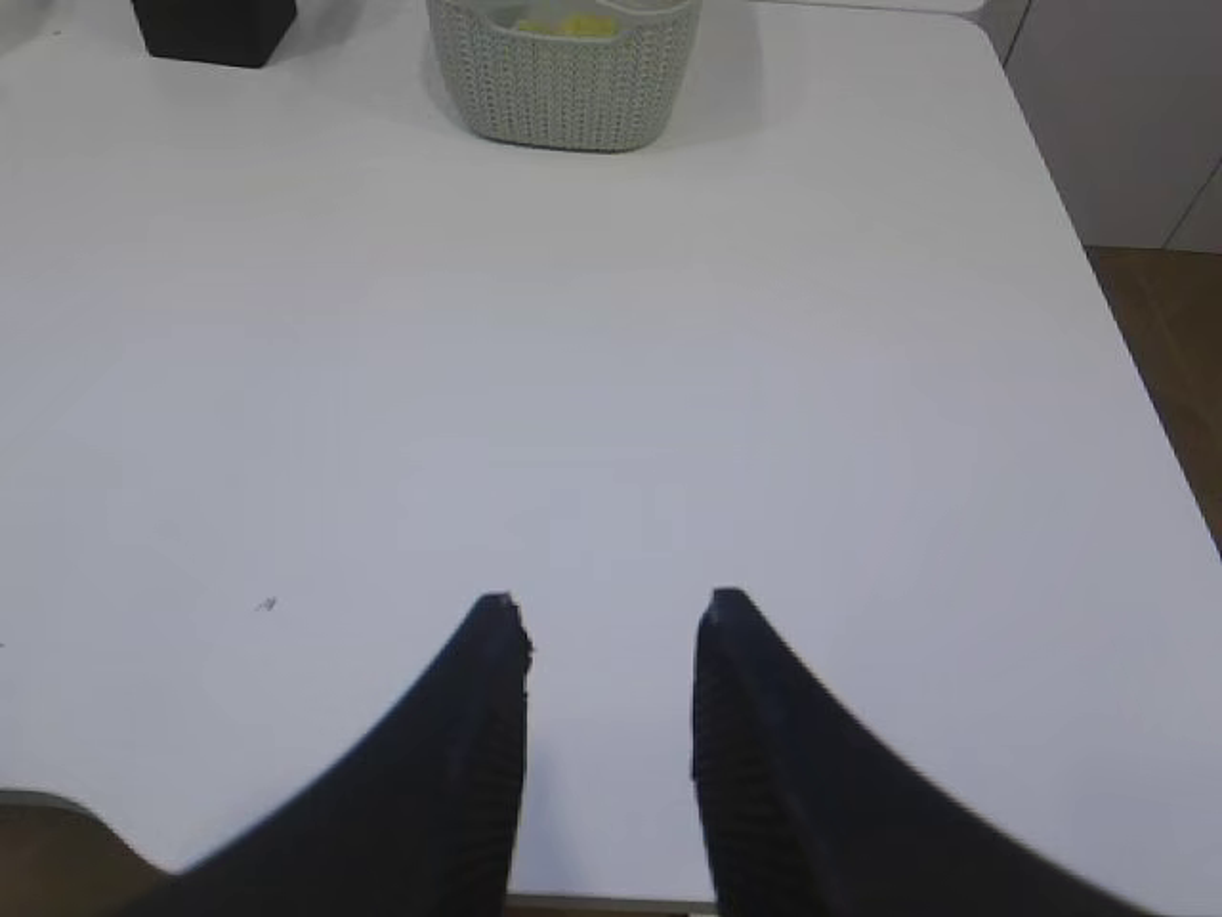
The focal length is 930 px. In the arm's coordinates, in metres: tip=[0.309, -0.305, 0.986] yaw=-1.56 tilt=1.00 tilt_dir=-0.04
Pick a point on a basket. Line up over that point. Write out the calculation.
Basket: at (524, 86)
Spot straight below the gripper: (552, 865)
Gap right in the picture: about -0.020 m
Gap up in the picture: about 0.389 m
Picture right, in the arm's axes = (cos(yaw), sin(yaw)) = (cos(-1.56), sin(-1.56)) = (0.011, -1.000)
Picture up, in the arm's axes = (-sin(yaw), cos(yaw)) = (1.000, 0.011)
Move = gap right * picture right + gap up * picture up = -0.020 * (0.011, -1.000) + 0.389 * (1.000, 0.011) = (0.389, 0.024) m
Goal = tip + move = (0.309, -0.305) + (0.389, 0.024) = (0.698, -0.281) m
Length of the move = sqrt(0.389^2 + 0.024^2) = 0.390 m
Lined up to begin with (within 0.02 m)? 0.390 >= 0.02, so no
